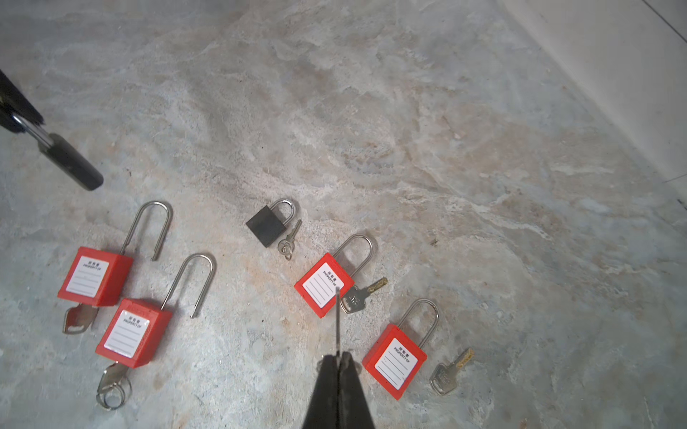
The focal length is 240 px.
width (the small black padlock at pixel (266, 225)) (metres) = 0.032
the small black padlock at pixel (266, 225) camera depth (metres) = 0.248
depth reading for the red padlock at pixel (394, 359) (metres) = 0.217
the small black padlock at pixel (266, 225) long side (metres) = 0.052
